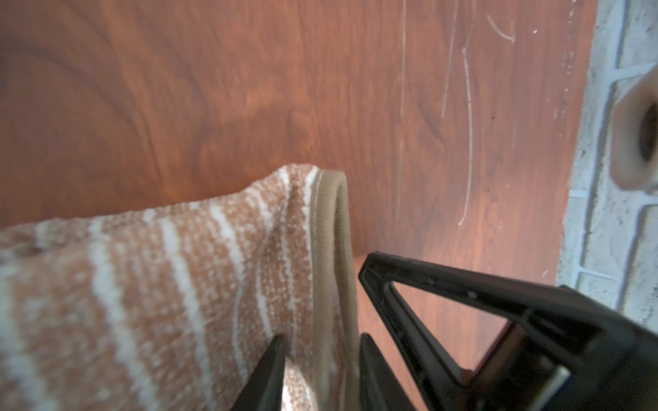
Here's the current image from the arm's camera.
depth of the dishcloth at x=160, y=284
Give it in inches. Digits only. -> 2.9
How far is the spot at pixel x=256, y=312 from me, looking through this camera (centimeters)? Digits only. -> 9.4
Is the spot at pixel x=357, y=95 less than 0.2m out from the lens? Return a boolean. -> true
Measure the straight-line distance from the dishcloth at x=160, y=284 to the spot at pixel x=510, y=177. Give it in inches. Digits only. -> 9.4
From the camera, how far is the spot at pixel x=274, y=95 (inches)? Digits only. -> 4.3
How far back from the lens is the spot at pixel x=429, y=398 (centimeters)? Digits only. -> 9.7
